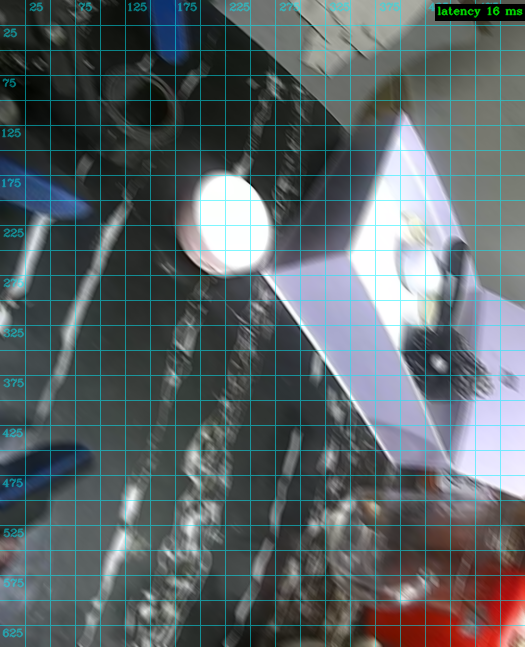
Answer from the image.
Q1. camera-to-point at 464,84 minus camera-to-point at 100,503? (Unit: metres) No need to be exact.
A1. Something like 0.64 metres.

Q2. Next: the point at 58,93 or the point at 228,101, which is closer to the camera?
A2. The point at 58,93 is the nearer one.

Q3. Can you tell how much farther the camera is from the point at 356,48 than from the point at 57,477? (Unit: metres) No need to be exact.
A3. Estimated 0.66 metres.

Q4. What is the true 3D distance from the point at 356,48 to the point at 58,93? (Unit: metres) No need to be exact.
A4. They're about 0.90 metres apart.

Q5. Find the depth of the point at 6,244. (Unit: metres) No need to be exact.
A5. I'd say 0.13 metres.

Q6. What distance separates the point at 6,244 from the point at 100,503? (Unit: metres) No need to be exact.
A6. roughly 0.12 metres

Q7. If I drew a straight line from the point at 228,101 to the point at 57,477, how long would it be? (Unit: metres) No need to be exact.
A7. They're about 0.24 metres apart.

